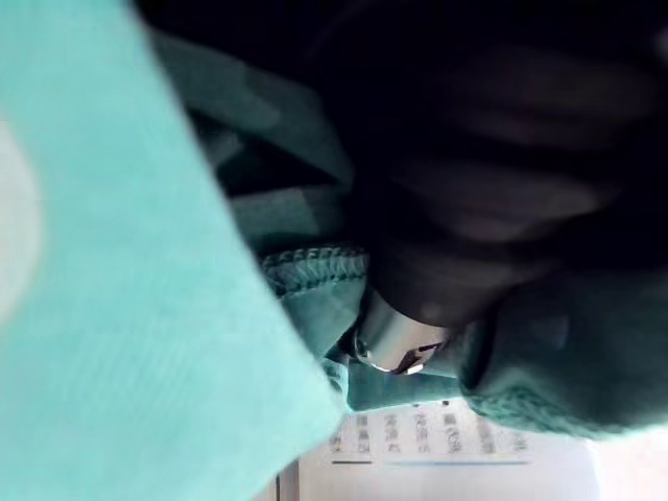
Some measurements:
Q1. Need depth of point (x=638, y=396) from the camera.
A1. roughly 6.4 centimetres

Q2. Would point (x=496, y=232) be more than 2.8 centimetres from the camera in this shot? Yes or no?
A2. yes

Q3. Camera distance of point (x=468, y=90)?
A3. roughly 6.1 centimetres

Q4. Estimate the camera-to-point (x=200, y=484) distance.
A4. roughly 7.3 centimetres

